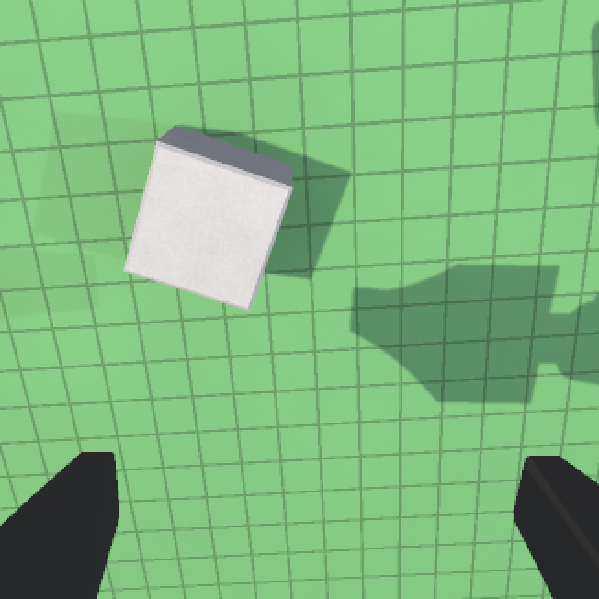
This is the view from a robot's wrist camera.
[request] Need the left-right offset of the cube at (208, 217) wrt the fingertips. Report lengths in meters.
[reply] left: 0.021 meters
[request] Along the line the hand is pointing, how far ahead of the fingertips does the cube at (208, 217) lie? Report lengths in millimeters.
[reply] 63 millimeters
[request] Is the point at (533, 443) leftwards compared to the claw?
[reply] no
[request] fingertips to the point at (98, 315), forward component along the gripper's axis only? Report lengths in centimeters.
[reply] 9.5 centimeters
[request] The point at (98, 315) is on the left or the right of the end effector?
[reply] left
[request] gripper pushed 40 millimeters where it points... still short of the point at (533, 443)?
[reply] yes
